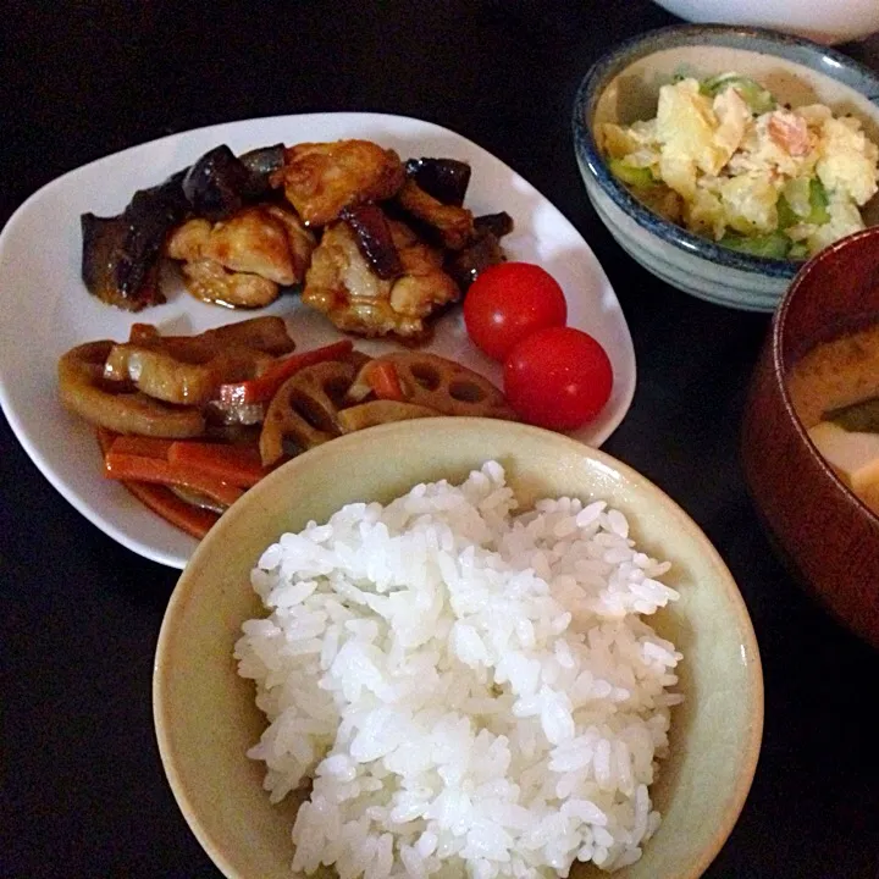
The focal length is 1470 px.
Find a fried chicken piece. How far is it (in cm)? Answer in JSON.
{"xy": [375, 293], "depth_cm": 48.3}
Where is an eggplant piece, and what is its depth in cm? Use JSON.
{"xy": [132, 245], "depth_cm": 46.7}
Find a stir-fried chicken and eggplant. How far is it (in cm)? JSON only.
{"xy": [302, 236], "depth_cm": 49.5}
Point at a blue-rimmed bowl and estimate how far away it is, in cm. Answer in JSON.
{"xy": [786, 83], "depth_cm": 55.0}
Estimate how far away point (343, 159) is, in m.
0.491
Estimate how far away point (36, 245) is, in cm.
46.8
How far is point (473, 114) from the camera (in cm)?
57.5
